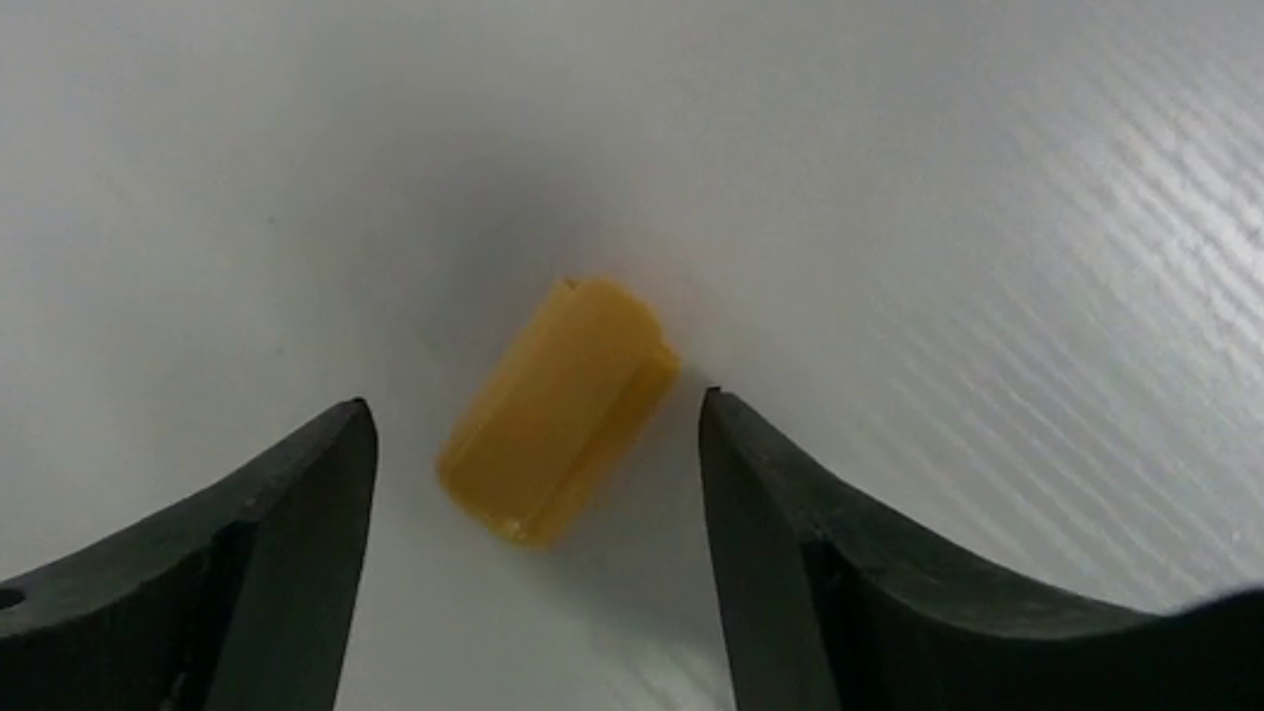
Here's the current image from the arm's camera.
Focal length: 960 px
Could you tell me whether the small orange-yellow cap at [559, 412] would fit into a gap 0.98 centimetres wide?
No.
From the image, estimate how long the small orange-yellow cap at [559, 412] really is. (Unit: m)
Roughly 0.041 metres at its longest.
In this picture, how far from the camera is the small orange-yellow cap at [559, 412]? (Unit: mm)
141 millimetres.
